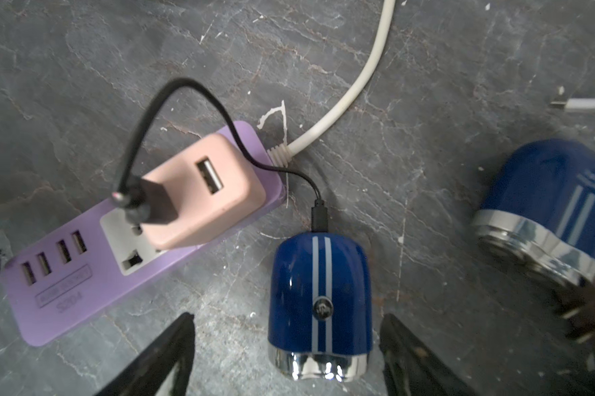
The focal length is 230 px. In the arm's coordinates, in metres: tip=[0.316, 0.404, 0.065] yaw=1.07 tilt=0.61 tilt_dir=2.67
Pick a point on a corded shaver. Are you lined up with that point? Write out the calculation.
Corded shaver: pixel (320, 300)
Where the gripper would land, going straight down: (292, 307)
Offset right in the image ≈ 0.014 m
Offset up in the image ≈ 0.004 m
Image right, in the arm's axes = (cos(yaw), sin(yaw)) = (cos(1.07), sin(1.07)) = (0.480, 0.877)
Image up, in the arm's axes = (-sin(yaw), cos(yaw)) = (-0.877, 0.480)
Move = offset right * image right + offset up * image up = 0.014 * (0.480, 0.877) + 0.004 * (-0.877, 0.480) = (0.003, 0.014) m
Goal = tip + move = (0.316, 0.404) + (0.003, 0.014) = (0.319, 0.418) m
Length of the move = sqrt(0.003^2 + 0.014^2) = 0.014 m
Lined up (within 0.02 m)? 0.014 < 0.02, so yes
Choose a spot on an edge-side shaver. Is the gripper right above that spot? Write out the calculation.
Edge-side shaver: pixel (546, 215)
Where the gripper would land, going straight down: (292, 307)
Offset right in the image ≈ 0.126 m
Offset up in the image ≈ 0.044 m
Image right, in the arm's axes = (cos(yaw), sin(yaw)) = (cos(1.07), sin(1.07)) = (0.480, 0.877)
Image up, in the arm's axes = (-sin(yaw), cos(yaw)) = (-0.877, 0.480)
Move = offset right * image right + offset up * image up = 0.126 * (0.480, 0.877) + 0.044 * (-0.877, 0.480) = (0.022, 0.132) m
Goal = tip + move = (0.316, 0.404) + (0.022, 0.132) = (0.338, 0.536) m
Length of the move = sqrt(0.022^2 + 0.132^2) = 0.134 m
Lined up (within 0.02 m)? 0.134 >= 0.02, so no
